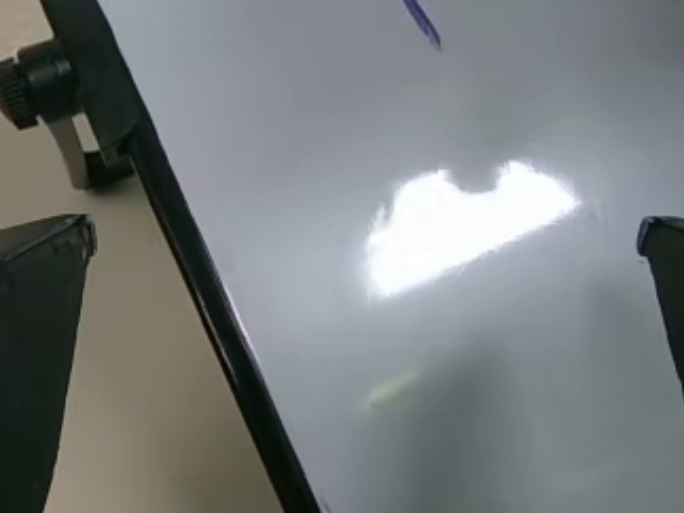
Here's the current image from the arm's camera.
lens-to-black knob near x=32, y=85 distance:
133 mm
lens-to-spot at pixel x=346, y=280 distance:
140 mm
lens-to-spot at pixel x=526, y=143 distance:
151 mm
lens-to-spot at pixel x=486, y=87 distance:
153 mm
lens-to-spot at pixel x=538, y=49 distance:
157 mm
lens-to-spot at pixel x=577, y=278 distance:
144 mm
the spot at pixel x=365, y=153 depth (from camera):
147 mm
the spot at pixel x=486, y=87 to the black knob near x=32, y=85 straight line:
80 mm
